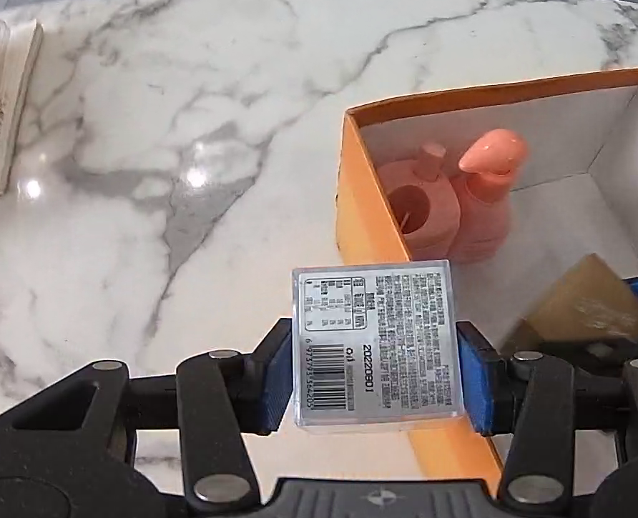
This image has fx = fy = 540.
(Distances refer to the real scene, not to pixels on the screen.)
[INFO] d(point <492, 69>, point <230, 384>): 43.1 cm
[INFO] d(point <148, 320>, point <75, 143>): 17.1 cm
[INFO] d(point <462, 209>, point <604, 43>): 34.7 cm
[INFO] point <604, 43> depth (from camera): 48.0 cm
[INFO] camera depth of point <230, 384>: 10.6 cm
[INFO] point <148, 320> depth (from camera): 32.5 cm
